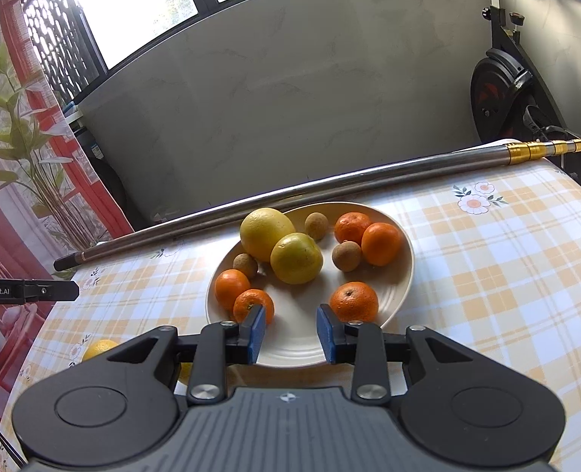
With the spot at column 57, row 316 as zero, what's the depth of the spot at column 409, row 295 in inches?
-6.5
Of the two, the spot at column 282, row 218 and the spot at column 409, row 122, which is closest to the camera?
spot at column 282, row 218
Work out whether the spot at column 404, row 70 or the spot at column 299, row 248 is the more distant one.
spot at column 404, row 70
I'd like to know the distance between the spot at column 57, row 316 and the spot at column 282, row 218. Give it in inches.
18.7
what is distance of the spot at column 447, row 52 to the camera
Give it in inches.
37.0
